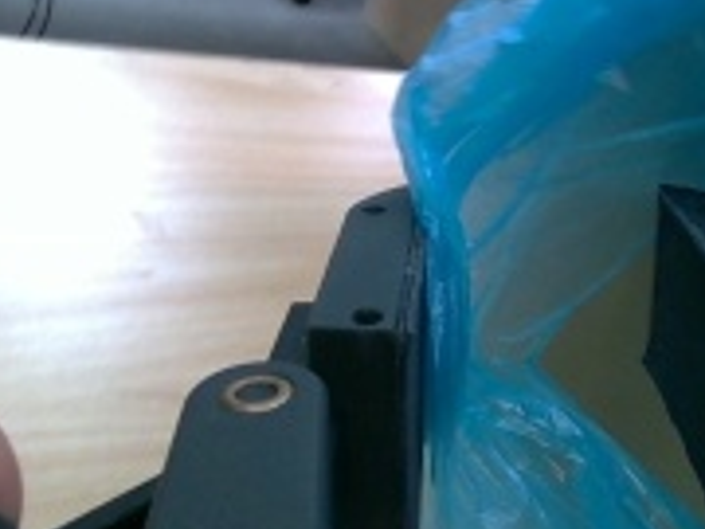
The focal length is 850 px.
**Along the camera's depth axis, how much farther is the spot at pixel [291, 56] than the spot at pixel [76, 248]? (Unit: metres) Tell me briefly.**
by 1.853 metres

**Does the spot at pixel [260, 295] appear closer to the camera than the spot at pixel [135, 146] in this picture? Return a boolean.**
True

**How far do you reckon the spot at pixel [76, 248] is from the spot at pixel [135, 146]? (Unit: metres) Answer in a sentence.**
It's about 0.081 metres.

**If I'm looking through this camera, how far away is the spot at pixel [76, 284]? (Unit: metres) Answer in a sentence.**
I'd estimate 0.317 metres.

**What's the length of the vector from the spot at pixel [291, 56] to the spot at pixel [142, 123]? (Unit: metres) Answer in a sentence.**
They're about 1.830 metres apart.

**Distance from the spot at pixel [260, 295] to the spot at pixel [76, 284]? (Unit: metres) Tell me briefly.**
Close to 0.066 metres.

